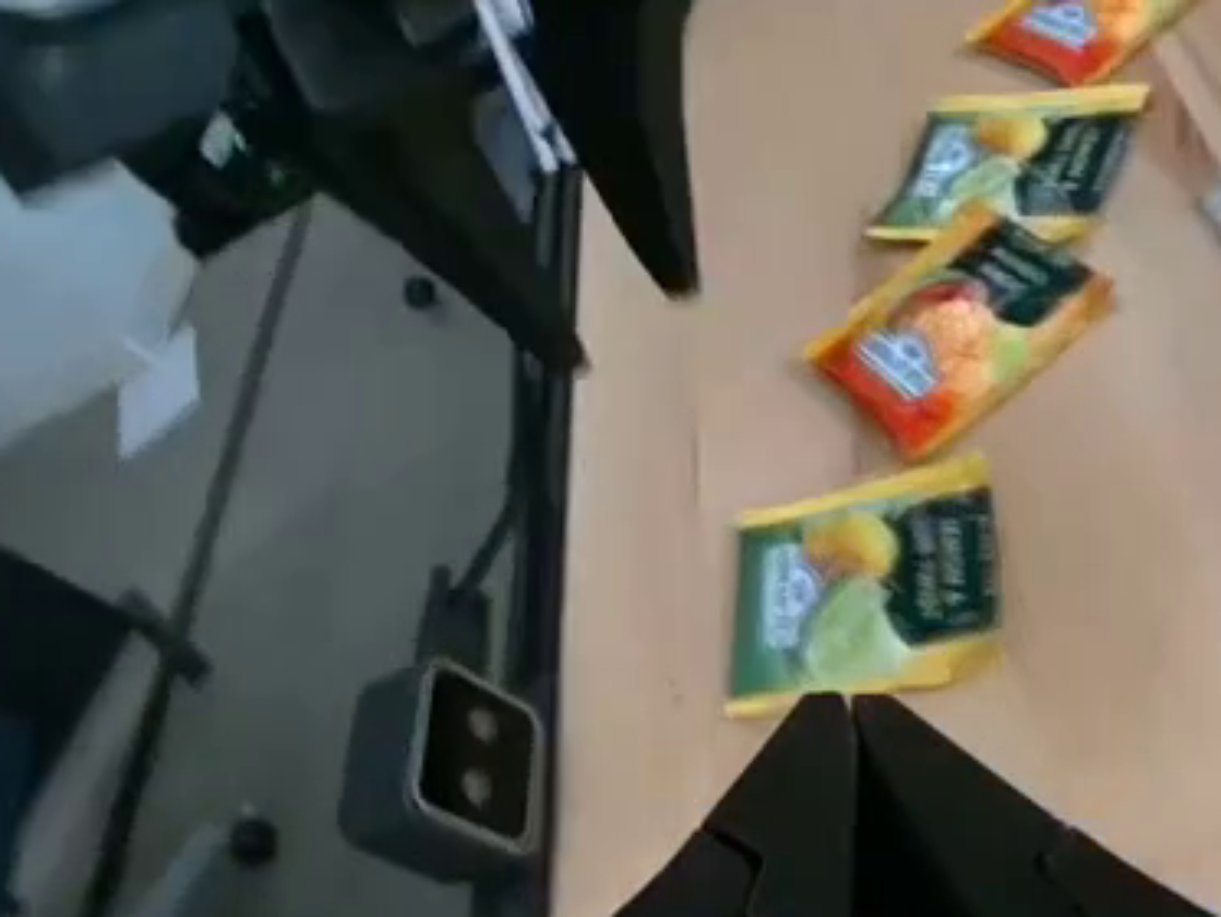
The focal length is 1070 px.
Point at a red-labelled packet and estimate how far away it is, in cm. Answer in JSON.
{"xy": [1088, 11], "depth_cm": 36.9}
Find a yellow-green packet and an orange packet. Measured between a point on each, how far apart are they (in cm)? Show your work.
Yellow-green packet: at (862, 561), depth ≈ 29.2 cm
Orange packet: at (986, 306), depth ≈ 31.8 cm
Difference in the image plane ≈ 8.6 cm
Depth difference = 31.8 − 29.2 = 2.6 cm
Distance = √(difference in the image plane² + depth difference²) = √(8.6² + 2.6²) = 9.0 cm
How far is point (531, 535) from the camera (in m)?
0.36
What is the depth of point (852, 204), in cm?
38.1
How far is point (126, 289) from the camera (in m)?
2.76
